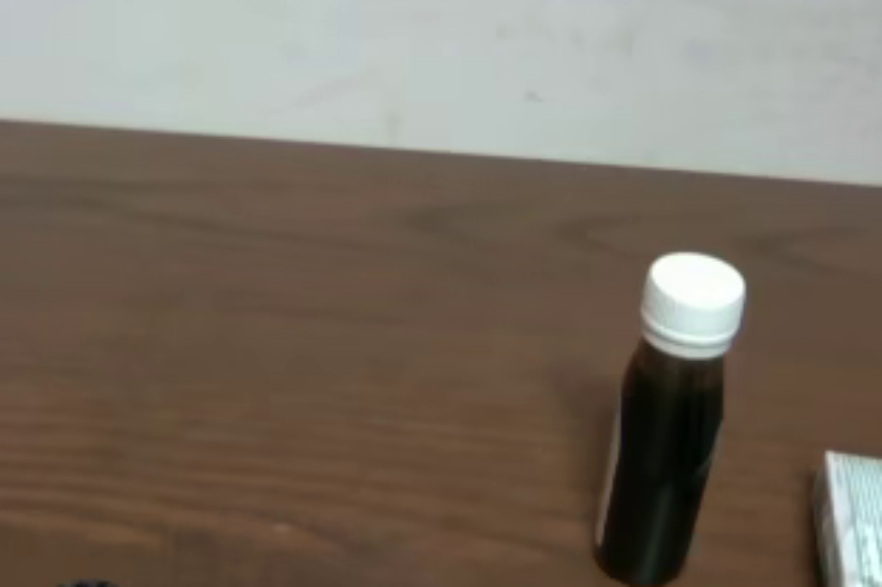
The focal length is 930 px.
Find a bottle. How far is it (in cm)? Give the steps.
Pixel: (670, 404)
Edges: (620, 411), (717, 429)
Apparent size = √((717 − 620)² + (429 − 411)²) = 99 px
Physical size ≈ 3.1 cm
Distance = focal length × physical size ÷ apparent size = 930 × 3.1 ÷ 99 = 29.1 cm
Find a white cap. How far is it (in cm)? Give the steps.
Pixel: (696, 282)
Edges: (681, 356), (701, 256)
Apparent size = √((701 − 681)² + (356 − 256)²) = 102 px
Physical size ≈ 3.1 cm
Distance = focal length × physical size ÷ apparent size = 930 × 3.1 ÷ 102 = 28.3 cm
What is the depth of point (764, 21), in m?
0.569
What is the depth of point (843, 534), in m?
0.304
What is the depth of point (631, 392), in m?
0.289
